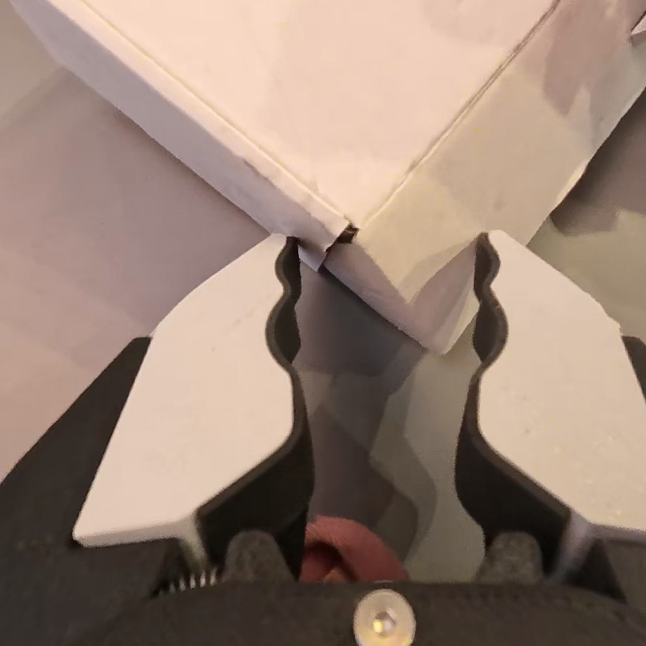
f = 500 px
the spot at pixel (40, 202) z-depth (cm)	17
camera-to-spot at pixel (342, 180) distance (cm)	11
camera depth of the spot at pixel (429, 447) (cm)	16
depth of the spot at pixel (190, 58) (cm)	11
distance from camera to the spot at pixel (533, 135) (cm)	13
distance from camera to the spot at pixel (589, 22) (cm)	13
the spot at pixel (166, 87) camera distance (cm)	11
